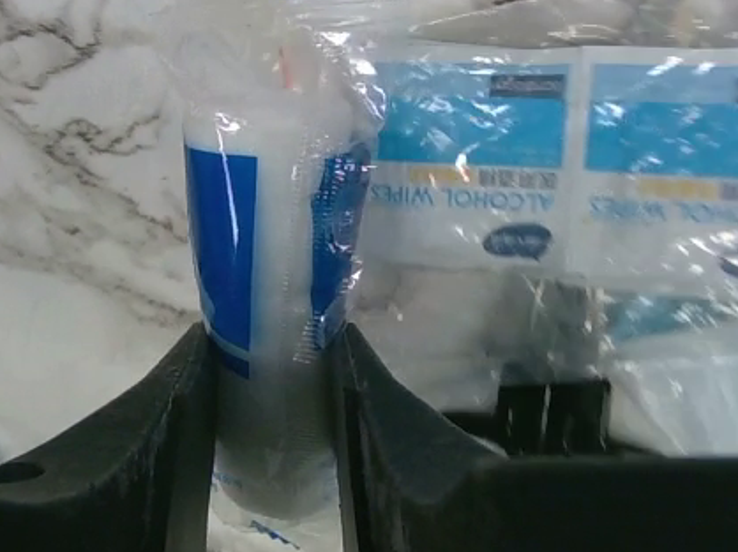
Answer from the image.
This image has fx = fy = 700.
**Question:** How far is the spot at pixel x=528, y=97 from me, looking through this camera (cm)? Answer in JSON.
**Answer:** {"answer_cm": 15.6}

**Question:** At what distance from the camera does the spot at pixel x=309, y=182 appear (cm)? Answer in JSON.
**Answer:** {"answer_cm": 11.9}

**Question:** Work out how far the spot at pixel x=182, y=184 is from the camera's viewpoint. Give it in cm. Answer in JSON.
**Answer:** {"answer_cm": 18.3}

**Question:** The spot at pixel x=546, y=415 is how far from the camera (cm)? Answer in JSON.
**Answer:** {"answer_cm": 17.4}

